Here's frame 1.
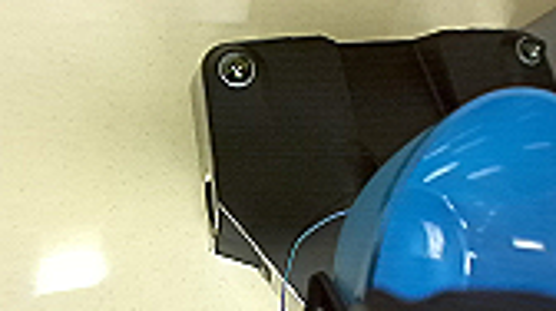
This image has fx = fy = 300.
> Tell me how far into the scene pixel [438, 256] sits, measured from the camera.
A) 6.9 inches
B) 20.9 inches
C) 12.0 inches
A
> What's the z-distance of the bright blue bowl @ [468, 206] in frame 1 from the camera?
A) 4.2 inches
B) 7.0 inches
B
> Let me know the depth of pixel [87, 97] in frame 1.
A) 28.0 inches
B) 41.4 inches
A
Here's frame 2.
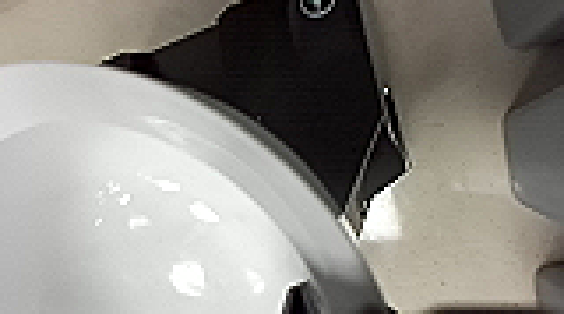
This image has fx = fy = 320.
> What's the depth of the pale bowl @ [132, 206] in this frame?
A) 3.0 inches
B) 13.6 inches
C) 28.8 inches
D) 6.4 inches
D
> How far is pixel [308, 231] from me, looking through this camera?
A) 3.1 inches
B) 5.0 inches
B
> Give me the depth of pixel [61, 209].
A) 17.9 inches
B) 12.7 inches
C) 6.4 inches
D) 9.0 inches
C
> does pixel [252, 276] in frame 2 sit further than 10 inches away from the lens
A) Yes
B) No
B
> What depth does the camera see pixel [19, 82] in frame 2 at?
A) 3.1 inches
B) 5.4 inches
B
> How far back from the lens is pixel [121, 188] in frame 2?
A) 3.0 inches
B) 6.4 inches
B
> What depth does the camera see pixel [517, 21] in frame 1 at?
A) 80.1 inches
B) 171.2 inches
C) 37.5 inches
C
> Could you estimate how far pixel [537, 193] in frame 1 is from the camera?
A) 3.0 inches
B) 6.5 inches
B
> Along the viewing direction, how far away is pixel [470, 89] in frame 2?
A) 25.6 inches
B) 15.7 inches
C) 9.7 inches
A
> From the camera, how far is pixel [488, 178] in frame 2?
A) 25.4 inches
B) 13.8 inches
A
